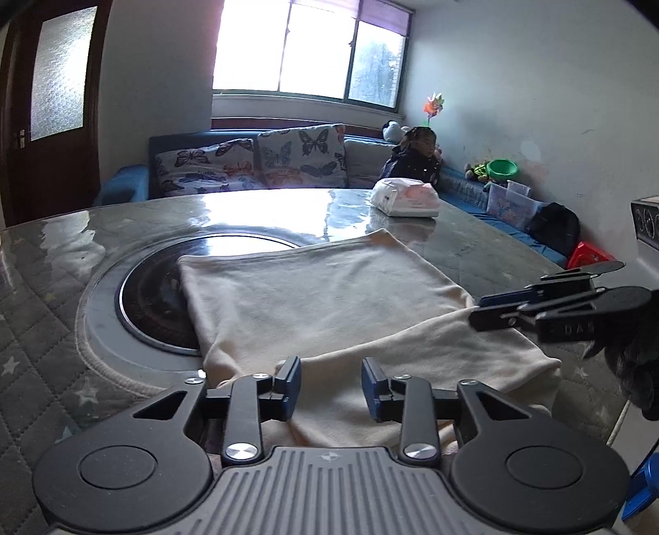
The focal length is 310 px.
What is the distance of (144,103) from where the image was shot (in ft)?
4.479

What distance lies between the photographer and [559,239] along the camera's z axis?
1587 mm

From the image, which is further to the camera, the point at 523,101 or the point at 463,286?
the point at 523,101

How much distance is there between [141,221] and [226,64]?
2480mm

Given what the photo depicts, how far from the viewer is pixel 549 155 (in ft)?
5.488

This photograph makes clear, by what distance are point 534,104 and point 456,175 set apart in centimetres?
96.1

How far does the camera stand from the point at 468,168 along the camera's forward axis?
227.1 cm

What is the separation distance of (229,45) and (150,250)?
265.0cm

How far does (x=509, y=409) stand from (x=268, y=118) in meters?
2.502

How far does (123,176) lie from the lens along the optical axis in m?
1.180

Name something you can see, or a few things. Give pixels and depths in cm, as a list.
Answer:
- child (415,154): 165.8 cm
- sofa (255,165): 173.0 cm
- tissue pack (405,198): 55.5 cm
- round dark hob (152,288): 28.2 cm
- grey glossy table (473,247): 49.2 cm
- cream garment (325,296): 30.0 cm

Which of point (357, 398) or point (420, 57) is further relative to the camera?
point (420, 57)

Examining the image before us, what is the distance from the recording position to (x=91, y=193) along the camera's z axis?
1.469 m

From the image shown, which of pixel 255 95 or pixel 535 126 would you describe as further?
pixel 255 95

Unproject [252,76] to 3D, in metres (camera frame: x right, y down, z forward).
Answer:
(-0.702, -1.887, 2.170)

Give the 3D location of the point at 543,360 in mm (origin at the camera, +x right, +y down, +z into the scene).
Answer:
(182, 61, 211)

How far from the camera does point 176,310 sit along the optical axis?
0.261 m

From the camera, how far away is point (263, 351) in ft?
0.741
